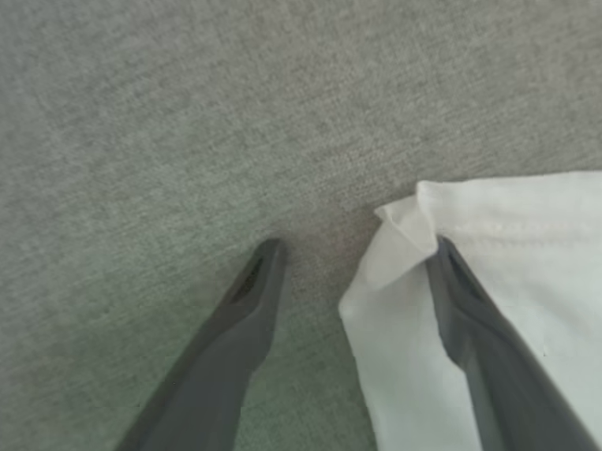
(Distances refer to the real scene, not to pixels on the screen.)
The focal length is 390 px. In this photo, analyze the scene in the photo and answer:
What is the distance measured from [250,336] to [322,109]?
0.052 m

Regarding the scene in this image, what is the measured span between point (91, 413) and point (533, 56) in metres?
0.142

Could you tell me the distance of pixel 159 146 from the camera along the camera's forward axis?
3.61 inches

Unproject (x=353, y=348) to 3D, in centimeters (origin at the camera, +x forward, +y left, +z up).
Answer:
(9.9, -1.4, -3.2)

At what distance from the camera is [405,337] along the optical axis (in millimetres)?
97

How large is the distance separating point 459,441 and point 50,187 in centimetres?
12.1

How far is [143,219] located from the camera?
0.310 feet

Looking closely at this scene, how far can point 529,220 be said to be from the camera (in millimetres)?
90

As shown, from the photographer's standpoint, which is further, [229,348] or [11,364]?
[11,364]

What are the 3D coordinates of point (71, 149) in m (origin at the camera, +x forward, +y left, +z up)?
(0.093, 0.053, 0.018)

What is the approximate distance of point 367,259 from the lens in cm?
9.4

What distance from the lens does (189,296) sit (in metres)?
0.097

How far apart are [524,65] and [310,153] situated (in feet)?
0.178

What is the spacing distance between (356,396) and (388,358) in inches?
0.54

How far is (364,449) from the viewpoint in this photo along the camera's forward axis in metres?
0.103

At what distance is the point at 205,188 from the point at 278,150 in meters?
0.019

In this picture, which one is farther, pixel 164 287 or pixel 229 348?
pixel 164 287

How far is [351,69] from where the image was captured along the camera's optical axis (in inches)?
3.41

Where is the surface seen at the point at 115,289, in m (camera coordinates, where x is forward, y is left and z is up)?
(0.098, 0.045, -0.016)

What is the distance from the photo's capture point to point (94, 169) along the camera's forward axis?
9.4 cm
